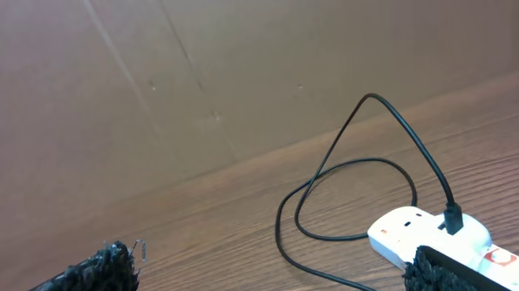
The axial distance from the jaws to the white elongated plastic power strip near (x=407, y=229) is 16.1 cm.
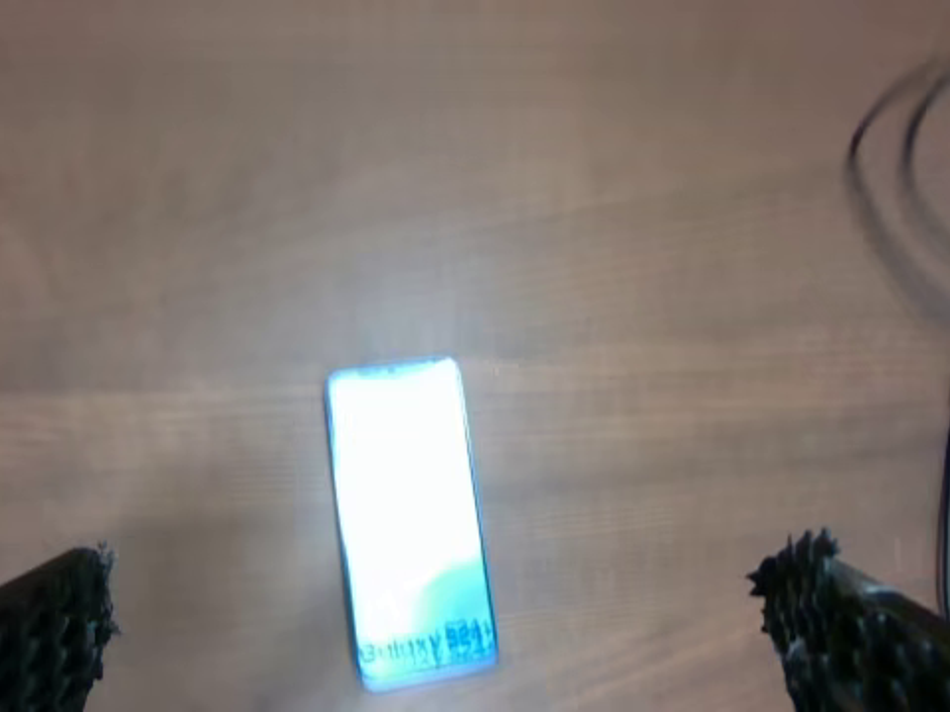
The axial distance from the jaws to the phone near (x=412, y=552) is 19.6 cm.
